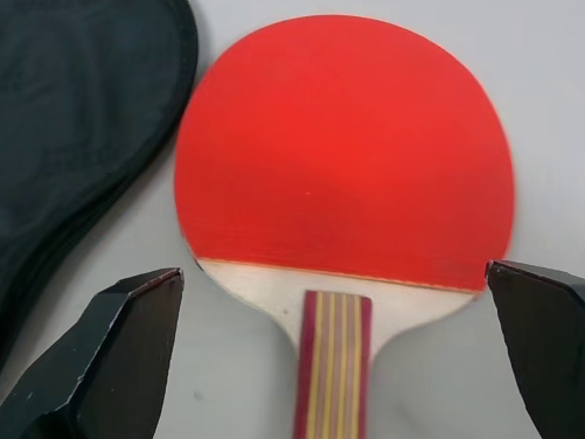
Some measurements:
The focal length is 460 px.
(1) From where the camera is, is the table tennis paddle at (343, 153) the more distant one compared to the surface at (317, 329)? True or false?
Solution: true
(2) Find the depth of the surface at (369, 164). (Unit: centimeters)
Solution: 20.3 cm
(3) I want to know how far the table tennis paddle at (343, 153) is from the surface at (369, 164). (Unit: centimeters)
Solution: 1.2 cm
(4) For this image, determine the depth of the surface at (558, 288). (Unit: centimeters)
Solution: 7.8 cm
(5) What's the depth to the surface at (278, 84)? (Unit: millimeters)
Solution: 217 mm
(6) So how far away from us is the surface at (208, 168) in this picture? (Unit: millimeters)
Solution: 196 mm
